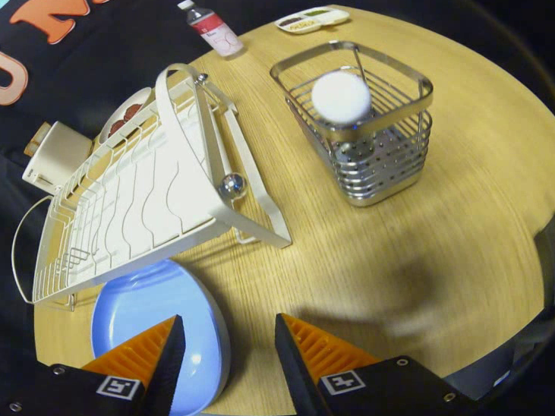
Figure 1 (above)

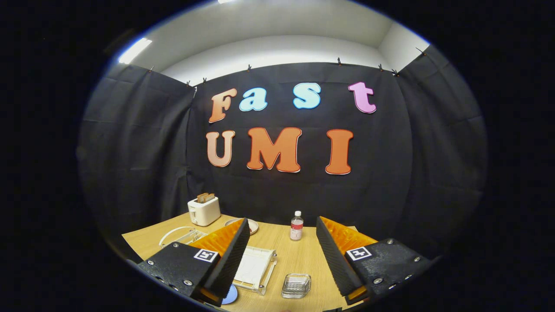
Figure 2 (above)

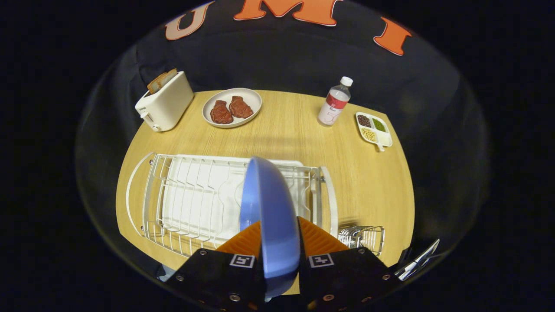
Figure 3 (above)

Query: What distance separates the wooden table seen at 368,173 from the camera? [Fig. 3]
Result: 35.4 centimeters
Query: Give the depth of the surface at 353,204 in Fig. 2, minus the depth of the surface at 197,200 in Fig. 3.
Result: 46.3 centimeters
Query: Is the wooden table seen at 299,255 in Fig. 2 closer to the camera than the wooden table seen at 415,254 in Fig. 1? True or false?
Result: false
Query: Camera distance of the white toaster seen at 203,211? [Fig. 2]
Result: 65.4 centimeters
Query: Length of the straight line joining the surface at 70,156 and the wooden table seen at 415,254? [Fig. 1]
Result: 72.9 centimeters
